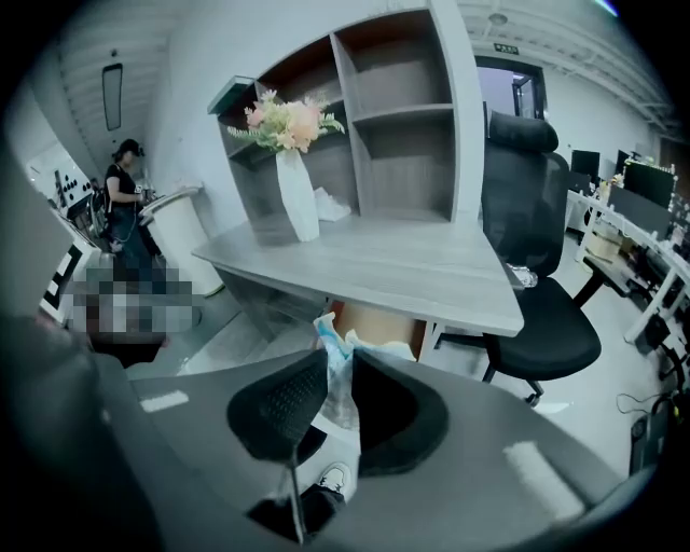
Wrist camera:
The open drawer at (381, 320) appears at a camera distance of 32.2 cm.
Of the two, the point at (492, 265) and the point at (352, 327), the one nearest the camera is the point at (492, 265).
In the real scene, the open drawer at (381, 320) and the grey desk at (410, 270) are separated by 13.3 cm, point to point.
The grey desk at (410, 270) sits 24.1 cm from the camera.
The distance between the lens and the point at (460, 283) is 19.7 cm.
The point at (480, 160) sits 32.4 cm from the camera.
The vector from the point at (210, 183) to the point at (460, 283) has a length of 156.5 cm.
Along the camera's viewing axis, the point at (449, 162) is 37.2 cm out.
